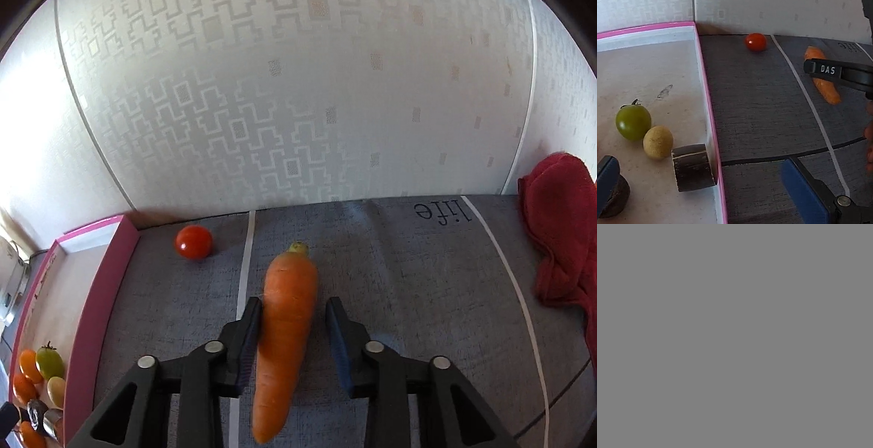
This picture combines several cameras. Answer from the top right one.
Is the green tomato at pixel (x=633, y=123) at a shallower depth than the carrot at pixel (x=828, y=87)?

yep

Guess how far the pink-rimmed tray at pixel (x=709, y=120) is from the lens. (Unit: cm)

16.9 cm

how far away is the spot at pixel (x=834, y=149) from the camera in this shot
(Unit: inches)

7.5 in

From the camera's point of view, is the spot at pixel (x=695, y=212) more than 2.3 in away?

yep

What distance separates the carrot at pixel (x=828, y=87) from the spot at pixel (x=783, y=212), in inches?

5.8 in

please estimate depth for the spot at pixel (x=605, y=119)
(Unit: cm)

18.0 cm

